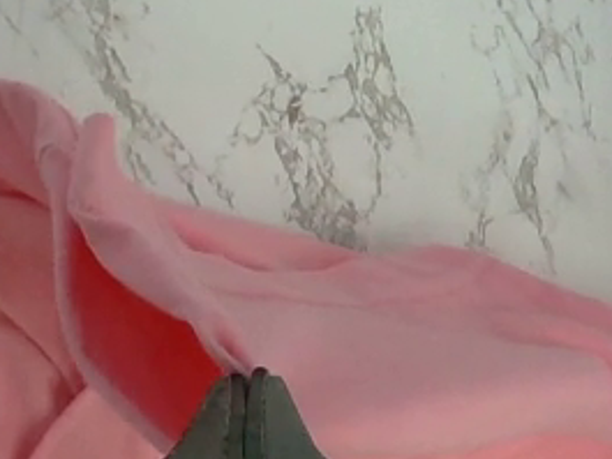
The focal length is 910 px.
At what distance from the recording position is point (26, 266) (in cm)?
23.6

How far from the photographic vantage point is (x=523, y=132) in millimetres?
371

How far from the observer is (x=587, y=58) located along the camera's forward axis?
1.309 ft

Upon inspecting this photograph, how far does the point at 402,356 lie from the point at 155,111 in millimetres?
107

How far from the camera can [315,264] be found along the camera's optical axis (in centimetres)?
28.9

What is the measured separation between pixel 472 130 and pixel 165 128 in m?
0.130

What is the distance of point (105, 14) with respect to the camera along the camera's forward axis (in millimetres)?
278

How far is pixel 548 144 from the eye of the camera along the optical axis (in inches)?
14.88

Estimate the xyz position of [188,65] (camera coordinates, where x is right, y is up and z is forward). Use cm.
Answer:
(-3.8, 5.2, 29.2)

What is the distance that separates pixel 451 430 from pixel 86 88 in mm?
151

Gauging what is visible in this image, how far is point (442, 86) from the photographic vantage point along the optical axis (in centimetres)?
35.0

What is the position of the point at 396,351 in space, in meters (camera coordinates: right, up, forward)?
(0.027, -0.037, 0.271)

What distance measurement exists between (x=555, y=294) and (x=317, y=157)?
0.096 meters

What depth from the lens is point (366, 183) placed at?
32.4 cm

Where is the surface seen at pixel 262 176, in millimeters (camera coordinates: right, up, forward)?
(-15, 17, 301)

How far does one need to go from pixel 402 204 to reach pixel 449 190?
0.023 m

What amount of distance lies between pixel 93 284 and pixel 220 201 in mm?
104

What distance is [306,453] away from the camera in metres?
0.106
